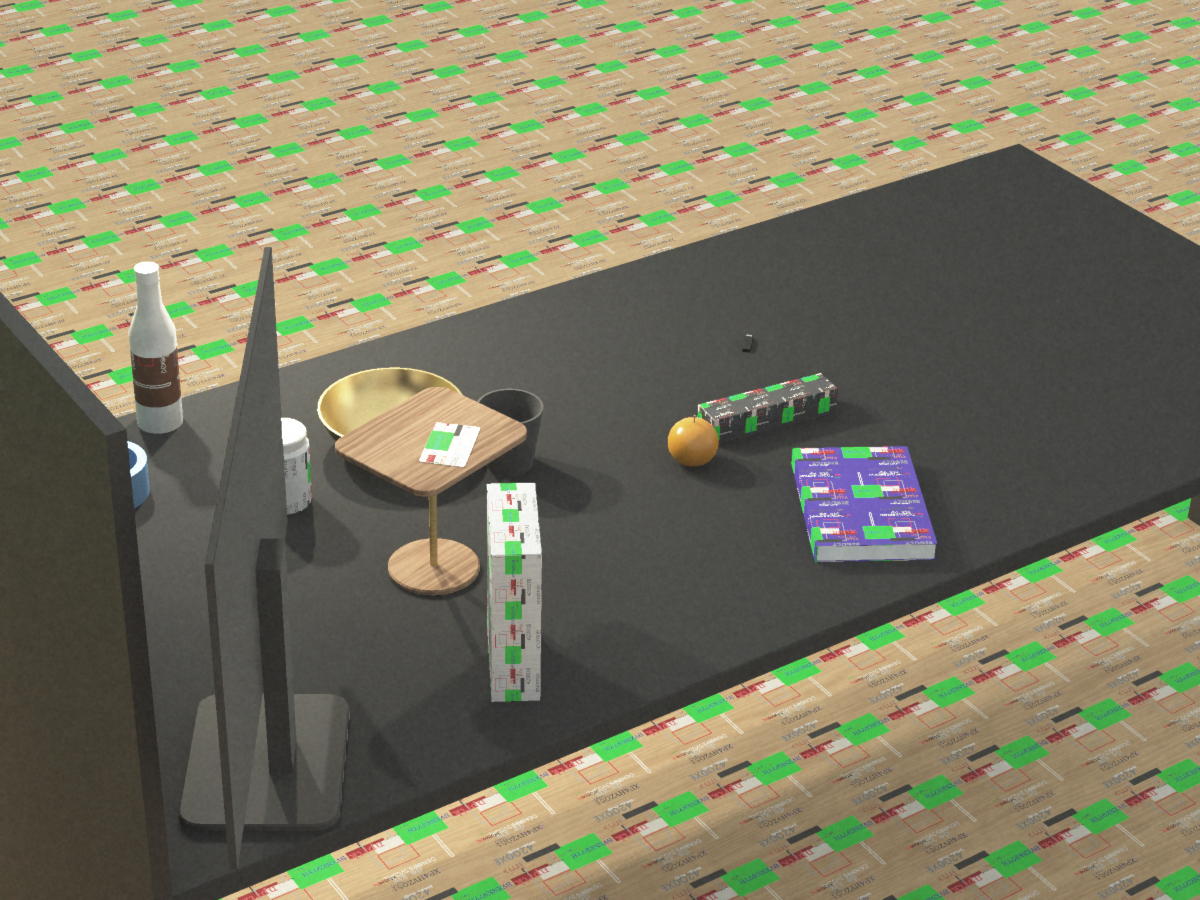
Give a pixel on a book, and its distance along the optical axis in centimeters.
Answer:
[863,504], 307.2 centimeters

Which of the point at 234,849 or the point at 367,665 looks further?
the point at 367,665

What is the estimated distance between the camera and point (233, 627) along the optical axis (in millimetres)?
2317

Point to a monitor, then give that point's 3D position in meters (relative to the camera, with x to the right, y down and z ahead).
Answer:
(258, 636), at (-0.353, 0.193, 2.540)

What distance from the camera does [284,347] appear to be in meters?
4.988

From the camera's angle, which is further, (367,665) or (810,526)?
(810,526)

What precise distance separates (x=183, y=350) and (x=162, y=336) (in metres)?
1.847

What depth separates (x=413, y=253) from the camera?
17.494 ft

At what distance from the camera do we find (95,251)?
5.308 meters

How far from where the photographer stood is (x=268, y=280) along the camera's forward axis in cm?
262.1

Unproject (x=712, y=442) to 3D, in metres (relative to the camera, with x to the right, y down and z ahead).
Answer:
(0.144, -0.010, 3.151)

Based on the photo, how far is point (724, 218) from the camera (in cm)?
550.1

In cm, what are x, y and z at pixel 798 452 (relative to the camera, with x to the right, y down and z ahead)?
(25.6, 0.3, 316.8)

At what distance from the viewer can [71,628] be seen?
2.431 meters

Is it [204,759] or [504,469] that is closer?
[204,759]

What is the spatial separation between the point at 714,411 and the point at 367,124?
2.831 m

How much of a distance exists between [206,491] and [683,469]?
0.610 m

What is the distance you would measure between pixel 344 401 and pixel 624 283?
54.4 centimetres

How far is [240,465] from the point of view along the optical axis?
2.368m
